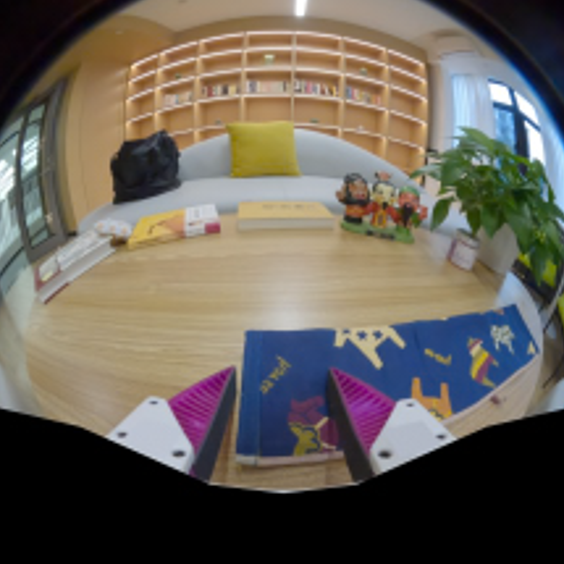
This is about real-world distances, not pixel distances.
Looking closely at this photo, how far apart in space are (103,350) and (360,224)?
0.521 m

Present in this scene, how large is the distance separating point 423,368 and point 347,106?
10.006 ft

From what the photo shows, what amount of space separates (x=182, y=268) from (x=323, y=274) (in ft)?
0.721

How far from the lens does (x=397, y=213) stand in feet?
1.482

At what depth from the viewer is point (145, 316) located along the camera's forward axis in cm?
25.2

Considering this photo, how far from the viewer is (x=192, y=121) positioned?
7.189ft

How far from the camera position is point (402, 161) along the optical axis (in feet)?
8.244

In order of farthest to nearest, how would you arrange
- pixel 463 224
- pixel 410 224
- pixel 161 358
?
1. pixel 463 224
2. pixel 410 224
3. pixel 161 358

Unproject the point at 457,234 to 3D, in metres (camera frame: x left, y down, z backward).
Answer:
(-0.370, -0.101, -0.369)

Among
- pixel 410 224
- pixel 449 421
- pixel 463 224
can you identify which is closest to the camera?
pixel 449 421

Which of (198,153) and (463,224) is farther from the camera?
(198,153)

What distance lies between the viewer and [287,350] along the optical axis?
0.221 meters

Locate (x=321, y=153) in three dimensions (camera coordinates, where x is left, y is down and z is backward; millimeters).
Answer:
(-248, -817, -1281)

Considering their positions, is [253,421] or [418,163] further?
[418,163]

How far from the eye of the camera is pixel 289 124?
3.864ft

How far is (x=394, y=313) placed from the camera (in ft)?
0.888

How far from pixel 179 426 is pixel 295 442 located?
105 millimetres

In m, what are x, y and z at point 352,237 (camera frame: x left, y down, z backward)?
(-0.146, -0.093, -0.453)

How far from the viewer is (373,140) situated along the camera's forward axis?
7.828 ft

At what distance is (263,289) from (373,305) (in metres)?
0.147

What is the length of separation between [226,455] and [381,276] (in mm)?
319

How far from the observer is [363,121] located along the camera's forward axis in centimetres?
224.3
